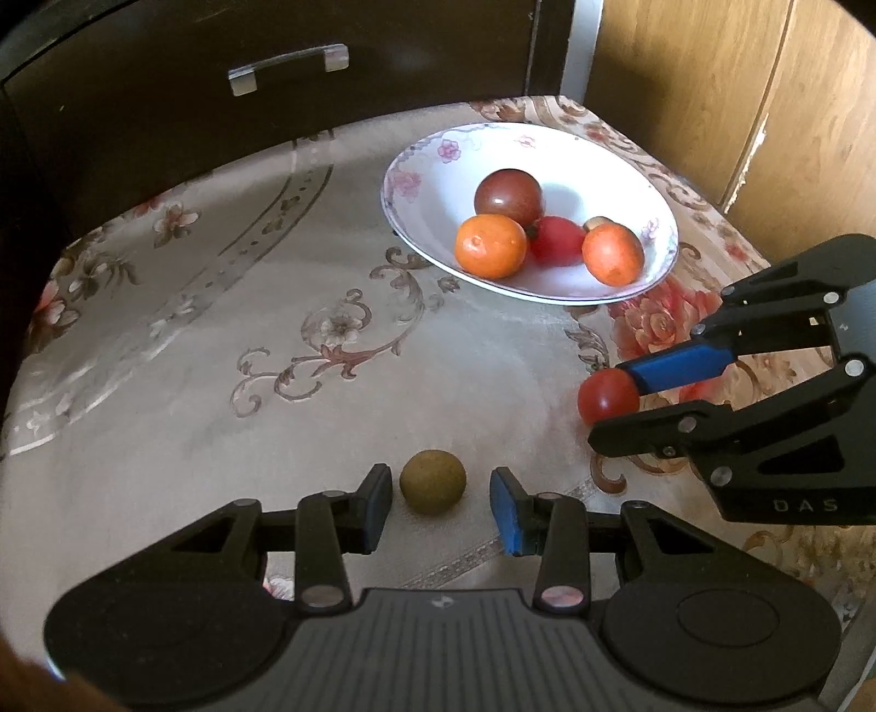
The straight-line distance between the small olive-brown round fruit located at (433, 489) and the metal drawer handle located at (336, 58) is 303mm.
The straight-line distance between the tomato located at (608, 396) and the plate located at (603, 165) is 196mm.
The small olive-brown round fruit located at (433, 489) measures 26mm across.
